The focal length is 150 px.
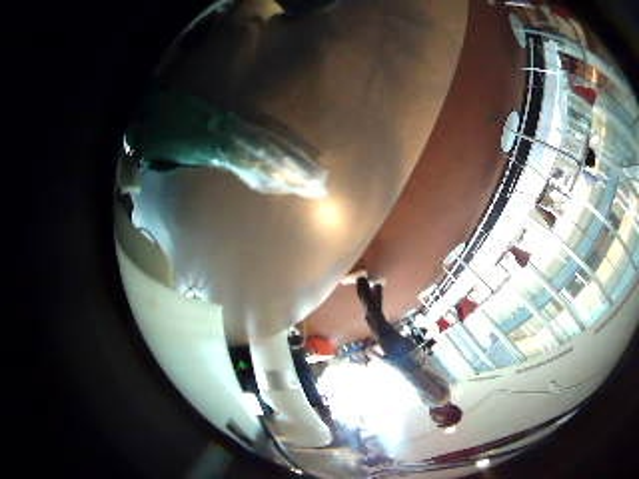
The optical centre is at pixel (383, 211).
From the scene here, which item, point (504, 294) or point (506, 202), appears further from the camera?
point (504, 294)

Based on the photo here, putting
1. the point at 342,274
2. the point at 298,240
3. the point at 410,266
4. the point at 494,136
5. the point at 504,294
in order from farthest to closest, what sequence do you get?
1. the point at 504,294
2. the point at 410,266
3. the point at 494,136
4. the point at 342,274
5. the point at 298,240

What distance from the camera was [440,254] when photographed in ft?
7.413

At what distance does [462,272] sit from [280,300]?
345.6 centimetres

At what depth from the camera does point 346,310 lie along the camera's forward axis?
72.48 inches

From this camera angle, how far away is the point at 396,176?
8.2 cm

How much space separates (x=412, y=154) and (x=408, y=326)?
534.4 cm

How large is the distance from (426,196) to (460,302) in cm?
278.1

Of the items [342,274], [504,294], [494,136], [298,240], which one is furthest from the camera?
[504,294]

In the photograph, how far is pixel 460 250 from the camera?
271.7 cm

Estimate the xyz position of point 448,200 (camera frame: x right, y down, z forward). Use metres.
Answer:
(0.700, -0.112, 1.538)

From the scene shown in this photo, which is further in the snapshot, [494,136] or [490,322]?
[490,322]

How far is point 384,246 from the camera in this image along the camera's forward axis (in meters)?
1.420

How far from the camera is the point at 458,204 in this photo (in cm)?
170.4

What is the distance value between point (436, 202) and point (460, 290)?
8.482 ft

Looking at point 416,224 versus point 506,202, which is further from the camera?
point 506,202

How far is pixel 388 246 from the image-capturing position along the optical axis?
1449 mm

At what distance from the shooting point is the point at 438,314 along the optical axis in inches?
135.33

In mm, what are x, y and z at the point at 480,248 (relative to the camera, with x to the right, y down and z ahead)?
(1796, 698, 2434)

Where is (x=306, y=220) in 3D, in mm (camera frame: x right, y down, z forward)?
(-37, 5, 68)

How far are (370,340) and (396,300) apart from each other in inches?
79.99

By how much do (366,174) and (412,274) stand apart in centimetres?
233.3

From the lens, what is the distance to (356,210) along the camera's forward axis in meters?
0.080
